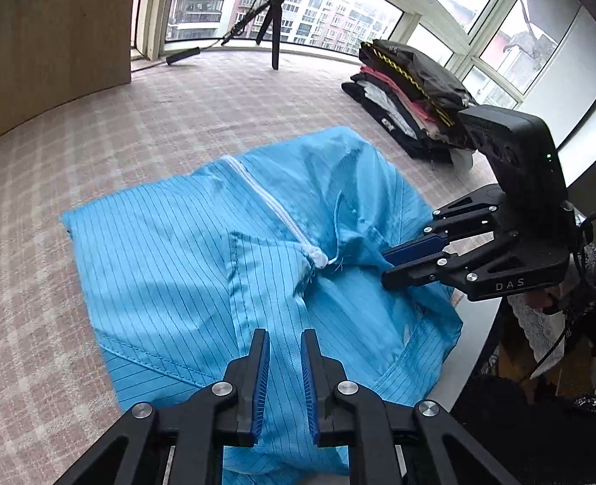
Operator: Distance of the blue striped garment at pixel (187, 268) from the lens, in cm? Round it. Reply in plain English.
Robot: The estimated depth of the blue striped garment at pixel (187, 268) from the camera is 15 cm.
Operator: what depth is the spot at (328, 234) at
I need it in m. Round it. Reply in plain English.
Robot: From the viewpoint of this photo, the spot at (328, 234) is 0.20 m away.
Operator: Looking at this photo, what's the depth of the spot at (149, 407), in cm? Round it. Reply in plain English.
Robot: Looking through the camera, the spot at (149, 407) is about 6 cm away.
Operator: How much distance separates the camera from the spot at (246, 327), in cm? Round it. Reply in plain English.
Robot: The z-distance from the camera to the spot at (246, 327) is 14 cm.
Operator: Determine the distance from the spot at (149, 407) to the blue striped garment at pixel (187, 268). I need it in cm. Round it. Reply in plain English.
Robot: As the crow flies, the spot at (149, 407) to the blue striped garment at pixel (187, 268) is 10 cm.
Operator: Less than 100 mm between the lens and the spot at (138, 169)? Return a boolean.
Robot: false
